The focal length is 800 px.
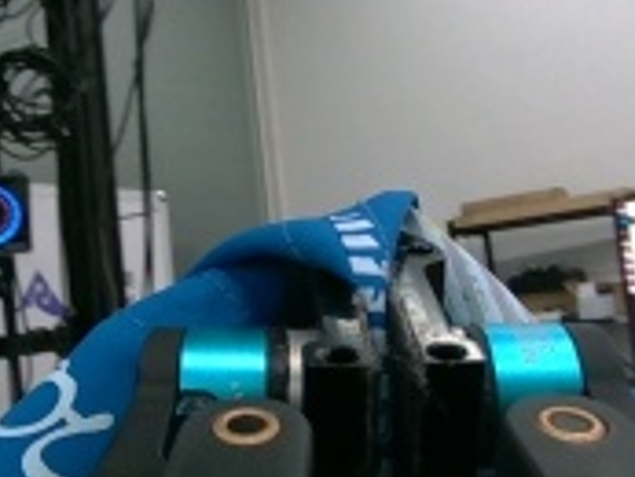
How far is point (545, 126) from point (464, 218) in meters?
0.490

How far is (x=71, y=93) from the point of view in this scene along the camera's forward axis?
4.539 ft

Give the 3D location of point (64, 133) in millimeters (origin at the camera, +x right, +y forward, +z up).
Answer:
(-452, 1405, 186)

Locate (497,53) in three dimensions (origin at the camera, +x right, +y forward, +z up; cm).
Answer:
(74.3, 337.9, 77.0)

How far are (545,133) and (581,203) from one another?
40.2cm

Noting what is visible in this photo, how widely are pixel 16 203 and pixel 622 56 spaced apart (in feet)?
8.357

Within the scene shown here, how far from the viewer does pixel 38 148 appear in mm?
1396

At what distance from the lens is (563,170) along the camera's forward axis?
10.545 feet

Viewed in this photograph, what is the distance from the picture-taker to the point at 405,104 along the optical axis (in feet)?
11.884

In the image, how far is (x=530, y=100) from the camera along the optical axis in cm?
329.5

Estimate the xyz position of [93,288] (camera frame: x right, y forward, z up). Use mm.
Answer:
(-403, 1413, -89)

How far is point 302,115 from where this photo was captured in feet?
12.918

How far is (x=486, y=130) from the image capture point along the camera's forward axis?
3404 millimetres

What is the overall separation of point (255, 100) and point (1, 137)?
2689 millimetres

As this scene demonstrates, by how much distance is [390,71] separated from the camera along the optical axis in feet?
12.022

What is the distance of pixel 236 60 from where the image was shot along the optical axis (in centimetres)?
396.5

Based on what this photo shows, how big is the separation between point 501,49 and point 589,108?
0.456 metres
